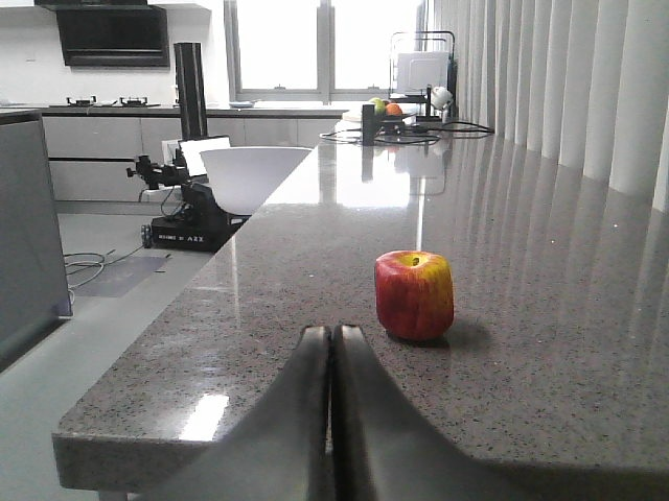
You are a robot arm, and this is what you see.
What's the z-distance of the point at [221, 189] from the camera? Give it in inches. 98.7
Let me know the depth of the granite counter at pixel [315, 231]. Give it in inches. 27.9
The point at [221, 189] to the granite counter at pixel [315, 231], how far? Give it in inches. 74.2
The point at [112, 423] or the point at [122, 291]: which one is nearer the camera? point at [112, 423]
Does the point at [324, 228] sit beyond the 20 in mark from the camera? yes
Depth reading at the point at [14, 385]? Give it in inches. 74.5
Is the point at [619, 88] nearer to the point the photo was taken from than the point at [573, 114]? yes
